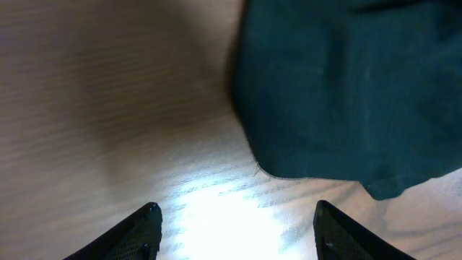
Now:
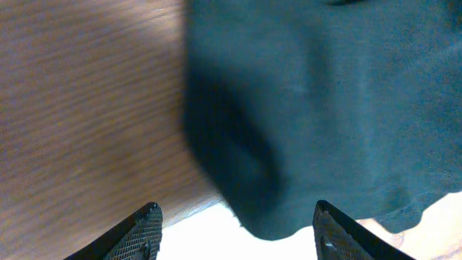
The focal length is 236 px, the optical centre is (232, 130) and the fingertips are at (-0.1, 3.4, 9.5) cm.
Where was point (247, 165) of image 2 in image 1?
[271, 123]
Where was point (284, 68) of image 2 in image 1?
[310, 53]
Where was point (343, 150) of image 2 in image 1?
[347, 121]
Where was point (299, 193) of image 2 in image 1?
[308, 150]
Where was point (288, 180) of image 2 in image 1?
[302, 139]
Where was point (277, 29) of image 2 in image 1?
[310, 26]
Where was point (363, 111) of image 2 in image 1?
[365, 94]
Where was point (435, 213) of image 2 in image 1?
[415, 191]
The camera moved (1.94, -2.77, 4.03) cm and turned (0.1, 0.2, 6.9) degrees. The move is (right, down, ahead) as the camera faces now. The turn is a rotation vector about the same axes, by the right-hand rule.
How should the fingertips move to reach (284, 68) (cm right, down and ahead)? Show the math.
In image 1: (310, 53)
Lens distortion: small
With the camera's turn undone = (310, 53) rotated by (-0.1, -0.2, -6.9) degrees = (299, 45)
Disparity in y = 45 - 68 = -23 px
Pixels from centre = 45 - 130 = -85 px
Depth = (focal length * move down - pixels from centre * move ahead) / disparity = (236 * (-2.77) - (-85) * 4.03) / (-23) = (-653.72 - (-342.55)) / (-23) = -311.17 / (-23) = 13.5 cm
Right of the camera = (x - centre x) * depth / focal length = (284 - 232) * 13.5 / 236 = 3.0 cm
Down from the camera = (y - centre y) * depth / focal length = (68 - 130) * 13.5 / 236 = -3.5 cm
From the fingertips = (right, down, depth) - fingertips = (3.0, -3.5, 13.5) - (-0.1, 3.4, 9.5) = (3.1, -6.9, 4.0) cm
Would the fingertips close on that exact spot? no
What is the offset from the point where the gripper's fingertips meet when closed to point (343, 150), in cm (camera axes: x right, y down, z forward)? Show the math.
In image 1: (347, 121)
Lens distortion: small
With the camera's turn undone = (347, 121) rotated by (-0.1, -0.2, -6.9) degrees = (344, 108)
Disparity in y = 108 - 150 = -42 px
Pixels from centre = 108 - 130 = -22 px
Depth = (focal length * move down - pixels from centre * move ahead) / disparity = (236 * (-2.77) - (-22) * 4.03) / (-42) = (-653.72 - (-88.66)) / (-42) = -565.06 / (-42) = 13.5 cm
Right of the camera = (x - centre x) * depth / focal length = (343 - 232) * 13.5 / 236 = 6.3 cm
Down from the camera = (y - centre y) * depth / focal length = (150 - 130) * 13.5 / 236 = 1.1 cm
From the fingertips = (right, down, depth) - fingertips = (6.3, 1.1, 13.5) - (-0.1, 3.4, 9.5) = (6.4, -2.3, 4.0) cm
Would the fingertips close on that exact spot? no
